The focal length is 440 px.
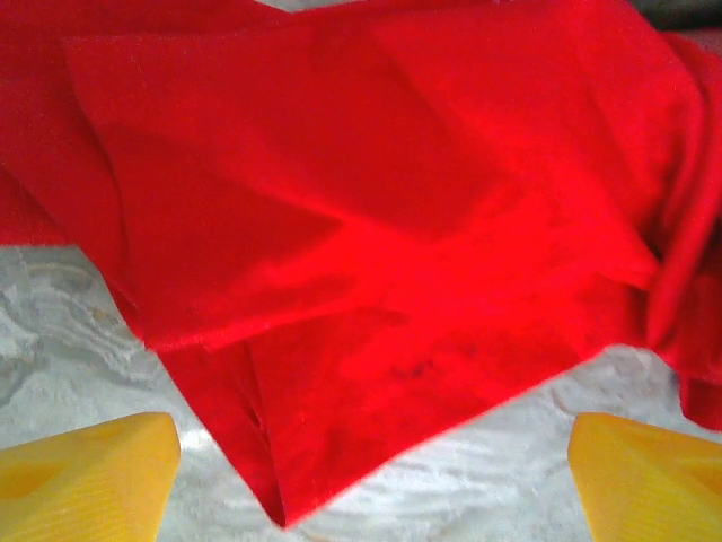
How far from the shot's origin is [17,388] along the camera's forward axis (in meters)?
0.13

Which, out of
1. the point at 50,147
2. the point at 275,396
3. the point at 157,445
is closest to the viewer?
the point at 157,445

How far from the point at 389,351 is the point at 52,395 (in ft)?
0.36

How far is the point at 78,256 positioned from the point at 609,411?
26.0 cm

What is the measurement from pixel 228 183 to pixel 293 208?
0.75 inches

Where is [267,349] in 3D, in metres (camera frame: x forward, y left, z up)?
(0.148, 0.033, -0.026)

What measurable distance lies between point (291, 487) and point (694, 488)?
5.39 inches

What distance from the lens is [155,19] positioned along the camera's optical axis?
0.12 meters

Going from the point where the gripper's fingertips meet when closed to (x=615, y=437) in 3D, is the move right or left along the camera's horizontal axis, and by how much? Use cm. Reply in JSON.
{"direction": "right", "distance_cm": 4.3}

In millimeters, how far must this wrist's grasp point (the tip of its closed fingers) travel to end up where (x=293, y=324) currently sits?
65

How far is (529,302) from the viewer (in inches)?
7.56

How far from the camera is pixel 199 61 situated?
115 millimetres

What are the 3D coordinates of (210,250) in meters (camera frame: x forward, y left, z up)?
(0.120, 0.042, 0.006)

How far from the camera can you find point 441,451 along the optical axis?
19.9 centimetres

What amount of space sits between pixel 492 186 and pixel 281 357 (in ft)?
0.30

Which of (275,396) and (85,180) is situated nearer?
(85,180)

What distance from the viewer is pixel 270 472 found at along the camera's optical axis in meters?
0.16

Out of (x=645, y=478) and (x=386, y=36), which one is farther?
(x=386, y=36)

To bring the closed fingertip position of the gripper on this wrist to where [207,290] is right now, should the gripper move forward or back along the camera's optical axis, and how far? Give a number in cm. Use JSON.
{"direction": "forward", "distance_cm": 2.6}

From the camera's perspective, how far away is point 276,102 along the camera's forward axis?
12.4cm

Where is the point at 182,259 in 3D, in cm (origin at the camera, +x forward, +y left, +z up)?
(11.8, 4.9, 0.3)

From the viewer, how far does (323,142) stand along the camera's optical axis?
0.13 m

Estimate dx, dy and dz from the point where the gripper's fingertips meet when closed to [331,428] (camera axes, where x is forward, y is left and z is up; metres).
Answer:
(0.072, 0.015, -0.023)

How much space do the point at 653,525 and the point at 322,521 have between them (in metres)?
0.14

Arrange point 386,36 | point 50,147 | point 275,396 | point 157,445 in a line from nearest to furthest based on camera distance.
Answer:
point 157,445 < point 50,147 < point 386,36 < point 275,396

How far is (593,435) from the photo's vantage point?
8.5 cm

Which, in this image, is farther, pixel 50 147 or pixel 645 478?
pixel 50 147
